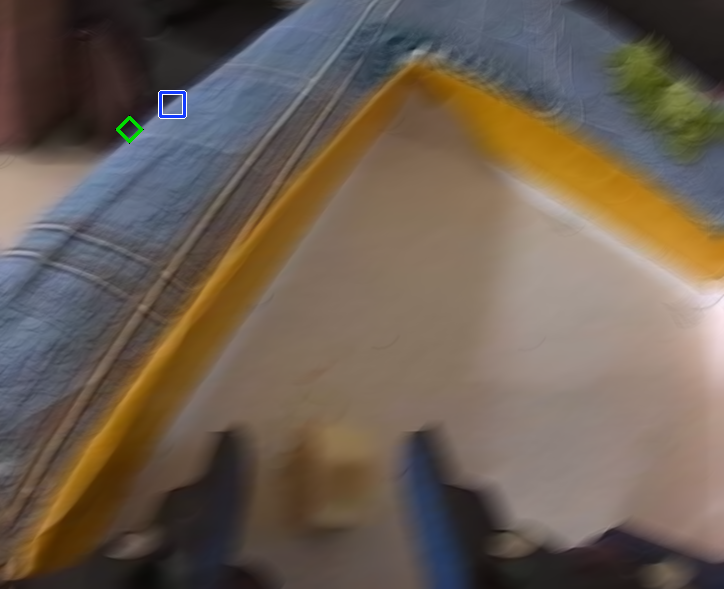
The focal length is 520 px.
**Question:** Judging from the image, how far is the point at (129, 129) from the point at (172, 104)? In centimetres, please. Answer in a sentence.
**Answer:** The distance separating the point at (129, 129) and the point at (172, 104) is roughly 109.7 centimetres.

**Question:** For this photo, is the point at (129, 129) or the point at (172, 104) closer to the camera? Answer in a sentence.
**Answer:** From the camera's viewpoint, the closer of the point at (129, 129) and the point at (172, 104) is the point at (172, 104).

